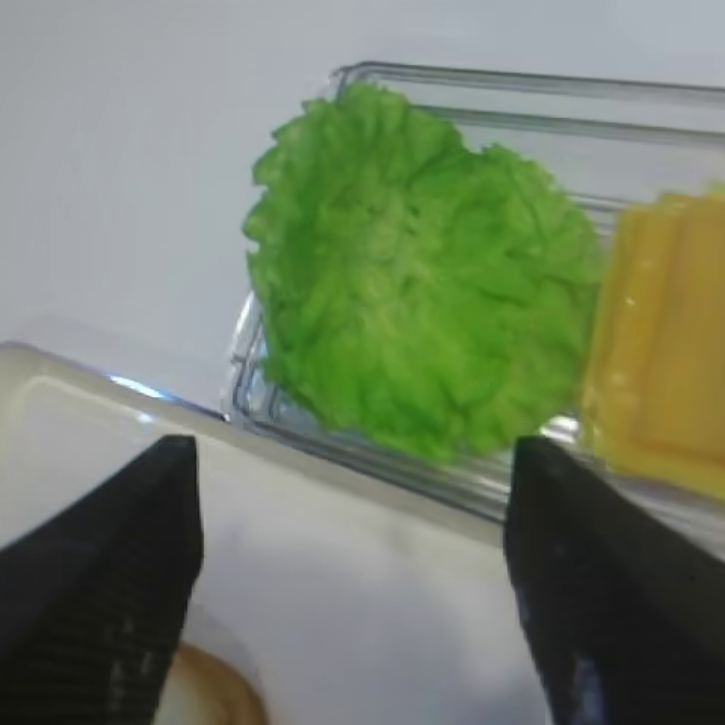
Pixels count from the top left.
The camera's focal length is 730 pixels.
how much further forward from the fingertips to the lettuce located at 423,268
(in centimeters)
14.9
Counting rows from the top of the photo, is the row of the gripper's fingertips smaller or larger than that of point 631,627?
smaller
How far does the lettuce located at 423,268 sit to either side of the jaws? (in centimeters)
2.6 to the right
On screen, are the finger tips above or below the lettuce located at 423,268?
below
